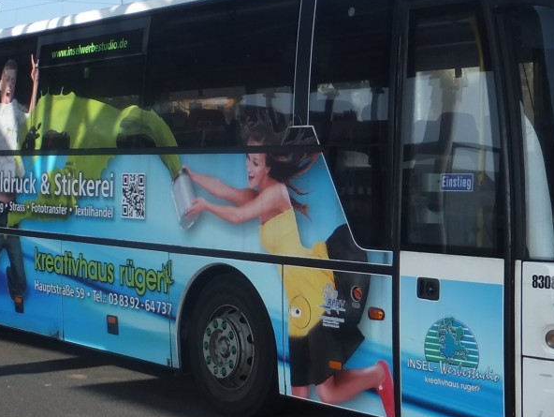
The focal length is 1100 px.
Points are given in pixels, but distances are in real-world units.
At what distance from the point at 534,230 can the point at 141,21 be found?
15.6 ft

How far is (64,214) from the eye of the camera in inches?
418

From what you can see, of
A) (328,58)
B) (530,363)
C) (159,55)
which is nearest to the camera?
(530,363)

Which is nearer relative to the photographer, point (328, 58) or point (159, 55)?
point (328, 58)

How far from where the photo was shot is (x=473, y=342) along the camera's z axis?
6.53 metres

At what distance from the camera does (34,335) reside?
42.6 feet

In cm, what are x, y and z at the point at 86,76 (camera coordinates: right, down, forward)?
(-181, -125, 1037)

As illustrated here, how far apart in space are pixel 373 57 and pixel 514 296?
1992 mm

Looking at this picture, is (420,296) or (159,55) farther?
(159,55)

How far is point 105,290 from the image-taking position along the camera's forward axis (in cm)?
1005

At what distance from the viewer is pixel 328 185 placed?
7.64 meters

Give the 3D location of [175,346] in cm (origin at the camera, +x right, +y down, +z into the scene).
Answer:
(-85, 114, 921)

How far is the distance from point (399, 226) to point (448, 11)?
55.1 inches

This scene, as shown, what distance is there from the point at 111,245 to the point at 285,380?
2587 millimetres

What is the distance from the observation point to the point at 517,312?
6306mm

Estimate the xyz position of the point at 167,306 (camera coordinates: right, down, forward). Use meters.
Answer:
(-0.91, 0.82, 9.25)

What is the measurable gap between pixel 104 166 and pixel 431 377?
4319 mm

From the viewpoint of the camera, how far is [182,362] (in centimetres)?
925

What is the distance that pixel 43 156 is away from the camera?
11.0 meters

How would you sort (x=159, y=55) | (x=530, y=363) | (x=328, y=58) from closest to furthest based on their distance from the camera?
(x=530, y=363) → (x=328, y=58) → (x=159, y=55)

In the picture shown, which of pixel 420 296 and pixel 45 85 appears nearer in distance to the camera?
pixel 420 296

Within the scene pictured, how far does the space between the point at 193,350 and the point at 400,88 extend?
3131mm

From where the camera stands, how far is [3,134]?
11.8 m
